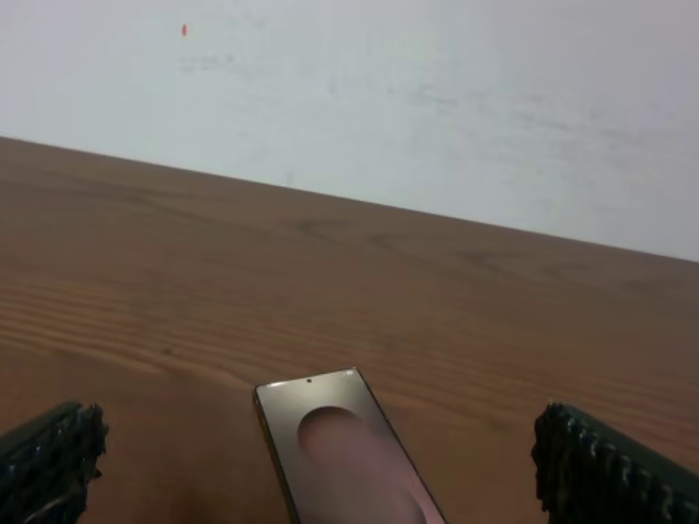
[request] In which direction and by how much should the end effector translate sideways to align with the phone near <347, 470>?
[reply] right by 0.6 in
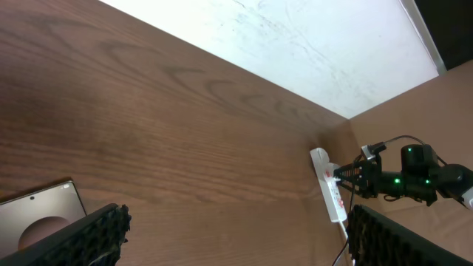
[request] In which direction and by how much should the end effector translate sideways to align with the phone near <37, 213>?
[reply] left by 8.0 in
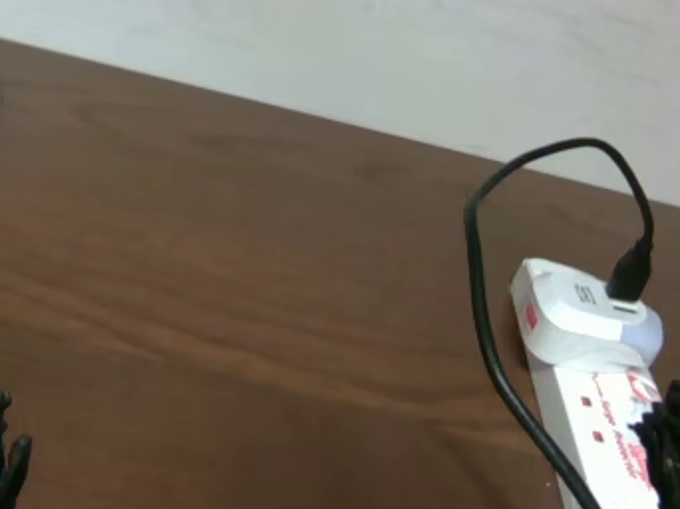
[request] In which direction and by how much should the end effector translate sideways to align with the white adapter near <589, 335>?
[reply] right by 5.4 in
